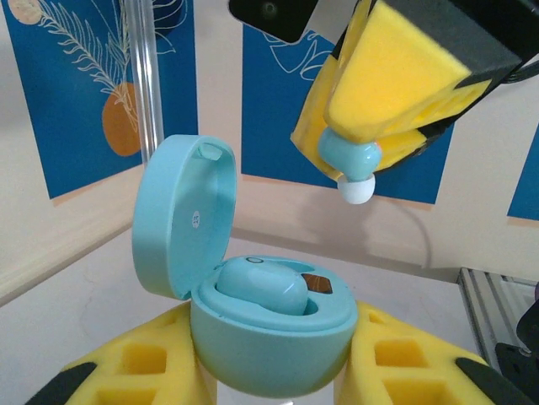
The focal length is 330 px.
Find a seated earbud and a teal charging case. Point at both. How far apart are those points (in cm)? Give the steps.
Seated earbud: pixel (257, 285), depth ~ 8.0 cm
Teal charging case: pixel (269, 346), depth ~ 7.0 cm
Offset across the image ~ 1.1 cm
Depth offset = 8.0 - 7.0 = 1.0 cm
Straight-line distance = sqrt(offset across the image**2 + depth offset**2) = sqrt(1.1**2 + 1.0**2) = 1.5 cm
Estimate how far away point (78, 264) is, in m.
0.634
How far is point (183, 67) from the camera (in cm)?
73.1
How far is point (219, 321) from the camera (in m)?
0.072
